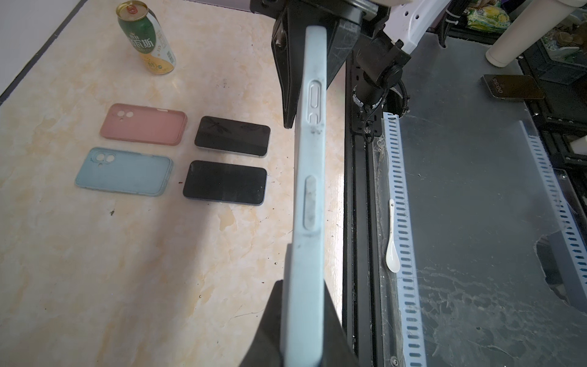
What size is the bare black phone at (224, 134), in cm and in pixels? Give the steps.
Actual size ≈ 14.6 cm
Opposite edges: (197, 130), (268, 142)
Apparent size = √((268 − 197)² + (142 − 130)²) = 72 px
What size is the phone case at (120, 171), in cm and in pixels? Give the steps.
Actual size ≈ 15.7 cm
Opposite edges: (82, 166), (168, 178)
Apparent size = √((168 − 82)² + (178 − 166)²) = 87 px
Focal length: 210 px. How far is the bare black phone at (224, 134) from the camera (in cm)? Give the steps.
Depth = focal length × actual size ÷ apparent size = 210 × 14.6 ÷ 72 = 42.6 cm
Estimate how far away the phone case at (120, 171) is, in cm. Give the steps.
Depth = focal length × actual size ÷ apparent size = 210 × 15.7 ÷ 87 = 37.9 cm
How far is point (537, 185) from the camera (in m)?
0.468
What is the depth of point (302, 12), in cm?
13.9
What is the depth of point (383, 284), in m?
0.355
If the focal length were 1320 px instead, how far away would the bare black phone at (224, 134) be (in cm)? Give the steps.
Depth = focal length × actual size ÷ apparent size = 1320 × 14.6 ÷ 72 = 267.7 cm
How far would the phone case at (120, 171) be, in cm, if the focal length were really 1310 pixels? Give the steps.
Depth = focal length × actual size ÷ apparent size = 1310 × 15.7 ÷ 87 = 236.4 cm
